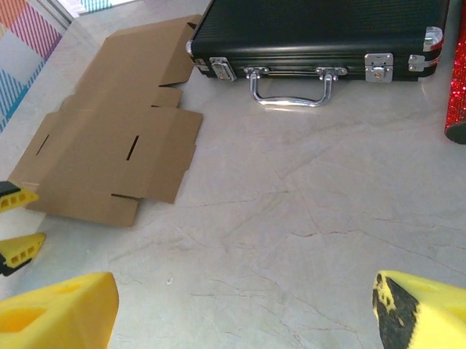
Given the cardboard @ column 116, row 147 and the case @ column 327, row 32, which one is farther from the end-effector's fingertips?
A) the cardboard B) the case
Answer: A) the cardboard
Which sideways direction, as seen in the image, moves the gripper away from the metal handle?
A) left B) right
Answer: A) left
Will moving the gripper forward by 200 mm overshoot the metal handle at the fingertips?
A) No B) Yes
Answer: A) No
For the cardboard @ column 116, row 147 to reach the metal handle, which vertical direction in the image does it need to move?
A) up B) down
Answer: A) up
